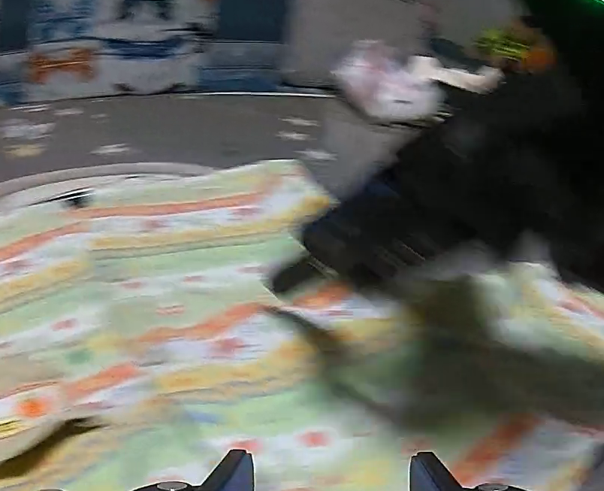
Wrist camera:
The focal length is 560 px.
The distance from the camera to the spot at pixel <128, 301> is 0.277 m.
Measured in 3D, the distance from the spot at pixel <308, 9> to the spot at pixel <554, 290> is 1.794 m.
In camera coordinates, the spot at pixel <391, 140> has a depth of 0.573 m.
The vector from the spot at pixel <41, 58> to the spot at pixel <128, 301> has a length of 1.593 m.
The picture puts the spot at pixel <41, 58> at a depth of 1.549 m.
